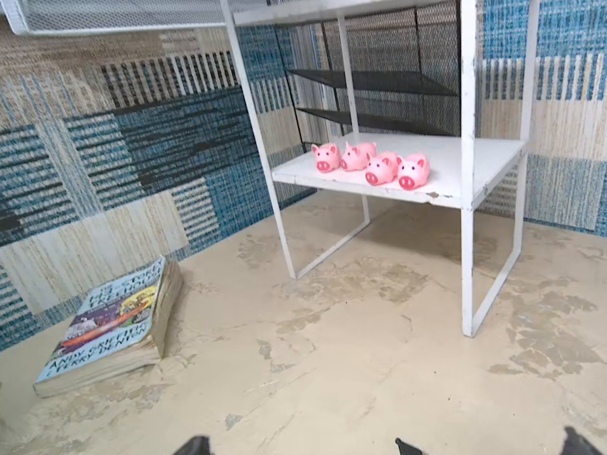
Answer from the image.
What's the depth of the point at (172,381) in this frame?
46.4 cm
Give the depth of the point at (188,261) relative to the camera.
73.0 cm
Tell me how far it is between the point at (287,378) and the point at (292,181).
22.8 cm
